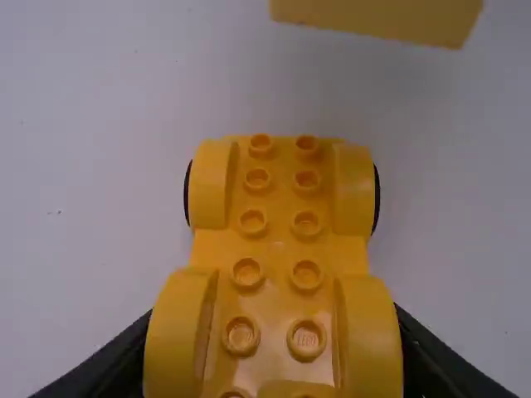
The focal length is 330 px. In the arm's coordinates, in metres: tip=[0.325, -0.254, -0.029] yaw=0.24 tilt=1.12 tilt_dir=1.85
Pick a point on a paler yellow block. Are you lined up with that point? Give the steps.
Paler yellow block: pixel (275, 313)
Going straight down, the gripper lands at: (274, 319)
Gap right in the image ≈ 0.001 m
Gap up in the image ≈ -0.003 m
Image right, in the arm's axes = (cos(yaw), sin(yaw)) = (cos(0.24), sin(0.24)) = (0.971, 0.238)
Image up, in the arm's axes = (-sin(yaw), cos(yaw)) = (-0.238, 0.971)
Move = gap right · image right + gap up · image up = 0.001 · (0.971, 0.238) + (-0.003) · (-0.238, 0.971) = (0.002, -0.003) m
New position = tip + move = (0.325, -0.254) + (0.002, -0.003) = (0.327, -0.257) m
Distance to move = √(0.002² + (-0.003)²) = 0.004 m
Lined up (within 0.02 m)? 0.004 < 0.02, so yes
